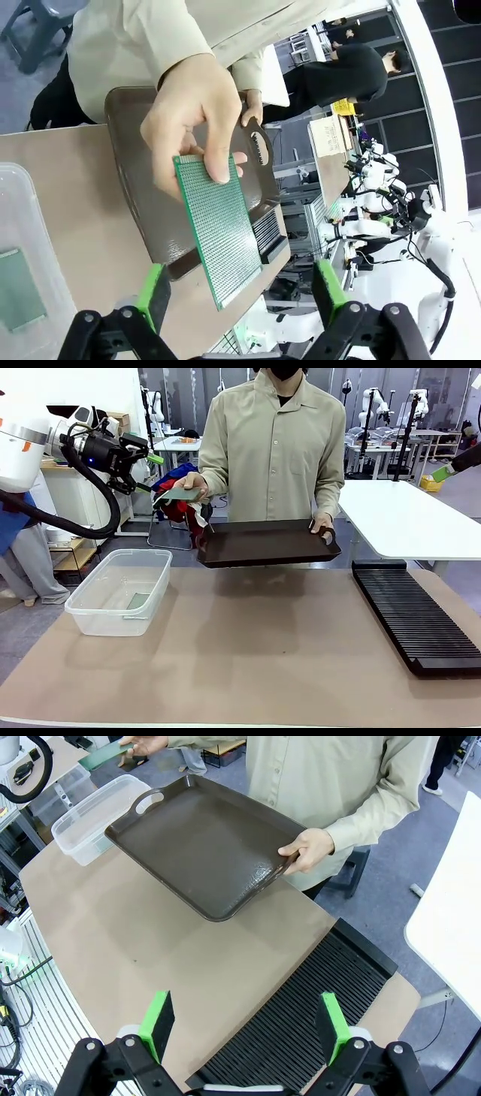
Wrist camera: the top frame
Measured from the camera, the point at column 100, row 204 is 46 cm away.
The depth of the point at column 115, row 292 is 45 cm.
The distance between the lens and the point at column 137, row 312 is 9 cm.
Between the point at column 386, row 13 and the point at column 352, row 251, the one closer to the camera is the point at column 352, row 251.
The point at column 373, row 137 has a depth from the camera of 532 cm.
The camera sees the point at column 458, row 152 at a depth of 423 cm.
